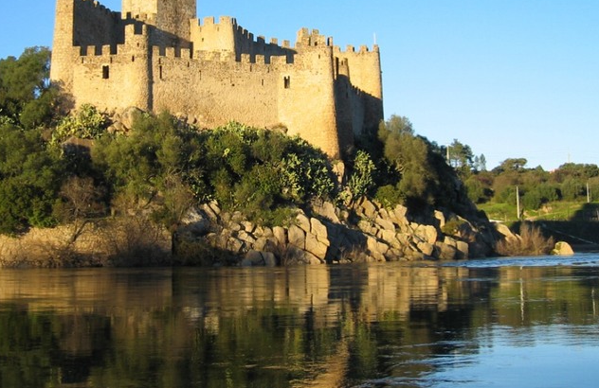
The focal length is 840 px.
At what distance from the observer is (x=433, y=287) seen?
20.3 meters

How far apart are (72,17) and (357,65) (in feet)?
56.9

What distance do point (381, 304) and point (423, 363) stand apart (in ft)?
21.6

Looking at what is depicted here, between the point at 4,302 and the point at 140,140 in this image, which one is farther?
the point at 140,140

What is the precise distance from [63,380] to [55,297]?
9542 millimetres

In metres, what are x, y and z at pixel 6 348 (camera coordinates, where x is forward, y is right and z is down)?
(10.12, -3.58, 1.89)

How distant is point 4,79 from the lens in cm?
4066

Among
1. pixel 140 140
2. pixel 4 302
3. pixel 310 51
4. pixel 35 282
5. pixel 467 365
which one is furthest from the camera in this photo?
pixel 310 51

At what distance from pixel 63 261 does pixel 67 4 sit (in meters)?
13.8

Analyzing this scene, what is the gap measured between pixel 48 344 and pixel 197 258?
2376cm

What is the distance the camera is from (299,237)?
36.4 metres

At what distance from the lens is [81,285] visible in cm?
2143

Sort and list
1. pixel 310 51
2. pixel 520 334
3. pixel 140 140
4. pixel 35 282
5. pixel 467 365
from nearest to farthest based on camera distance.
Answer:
pixel 467 365
pixel 520 334
pixel 35 282
pixel 140 140
pixel 310 51

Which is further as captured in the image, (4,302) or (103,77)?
(103,77)

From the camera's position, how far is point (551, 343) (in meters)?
10.6

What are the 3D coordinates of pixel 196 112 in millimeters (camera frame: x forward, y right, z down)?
(41511, -5139, -4097)

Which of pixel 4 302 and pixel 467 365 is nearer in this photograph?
pixel 467 365

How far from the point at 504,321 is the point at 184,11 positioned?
38.2 meters

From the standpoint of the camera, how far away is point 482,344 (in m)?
10.5

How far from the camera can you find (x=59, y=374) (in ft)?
28.1

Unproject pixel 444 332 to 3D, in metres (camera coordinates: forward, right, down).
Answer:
(11.63, 1.98, 1.91)

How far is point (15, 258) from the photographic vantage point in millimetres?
33734

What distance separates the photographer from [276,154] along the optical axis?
1552 inches
